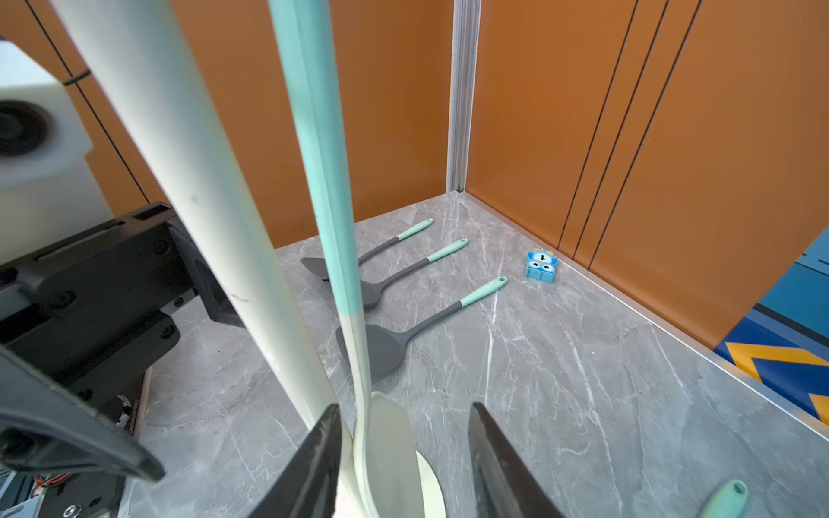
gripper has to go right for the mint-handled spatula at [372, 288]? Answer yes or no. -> No
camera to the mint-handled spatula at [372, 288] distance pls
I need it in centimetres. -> 53.3
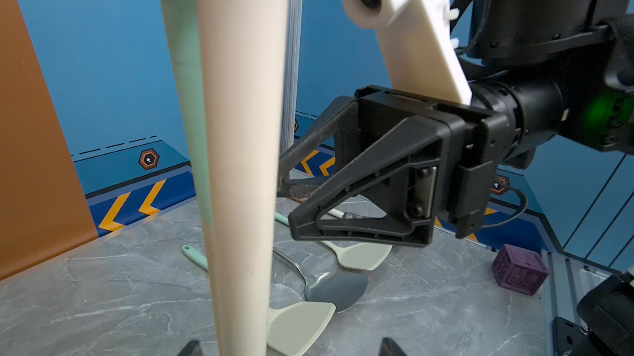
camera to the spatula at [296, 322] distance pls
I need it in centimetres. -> 40.5
